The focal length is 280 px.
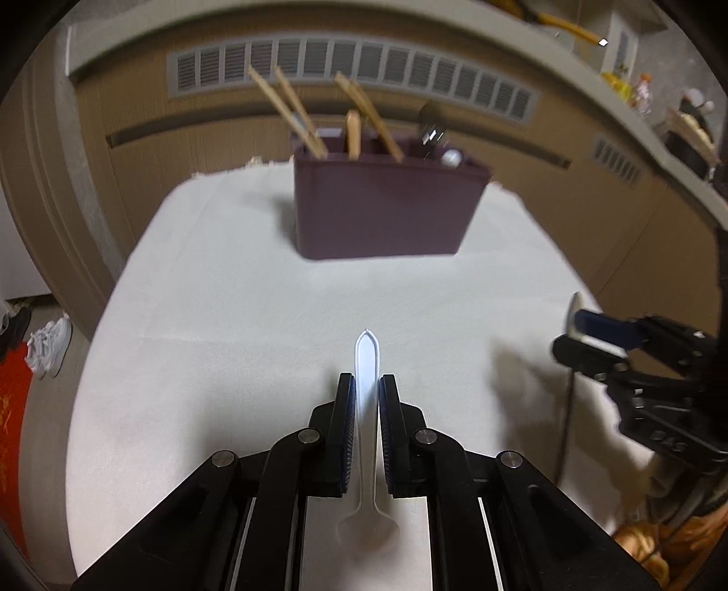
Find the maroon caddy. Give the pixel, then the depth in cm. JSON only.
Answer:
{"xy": [382, 214], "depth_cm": 23.6}

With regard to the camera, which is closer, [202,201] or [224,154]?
[202,201]

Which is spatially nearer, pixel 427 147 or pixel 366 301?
pixel 366 301

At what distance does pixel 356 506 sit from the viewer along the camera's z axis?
134 millimetres

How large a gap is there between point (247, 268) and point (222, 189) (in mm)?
180

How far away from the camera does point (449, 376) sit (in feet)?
0.66

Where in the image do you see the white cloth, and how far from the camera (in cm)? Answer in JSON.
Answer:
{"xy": [228, 364], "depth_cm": 18.1}

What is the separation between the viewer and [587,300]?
296 mm

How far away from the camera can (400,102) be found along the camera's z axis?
32.9 centimetres

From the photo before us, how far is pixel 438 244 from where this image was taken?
0.28 meters

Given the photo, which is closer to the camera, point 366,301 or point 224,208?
point 366,301

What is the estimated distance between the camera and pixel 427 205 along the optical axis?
0.24 m

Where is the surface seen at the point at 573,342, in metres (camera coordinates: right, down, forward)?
(0.124, 0.021, 0.132)

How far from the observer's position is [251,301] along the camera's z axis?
8.70 inches

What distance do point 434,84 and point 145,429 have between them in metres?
0.51

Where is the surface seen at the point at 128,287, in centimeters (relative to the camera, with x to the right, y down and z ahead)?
(-23.8, -1.9, 20.7)

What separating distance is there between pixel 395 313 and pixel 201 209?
0.28 meters

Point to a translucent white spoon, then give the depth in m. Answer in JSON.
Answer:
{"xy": [366, 364], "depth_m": 0.130}

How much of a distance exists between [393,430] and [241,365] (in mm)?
139

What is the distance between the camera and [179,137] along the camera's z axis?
301 mm
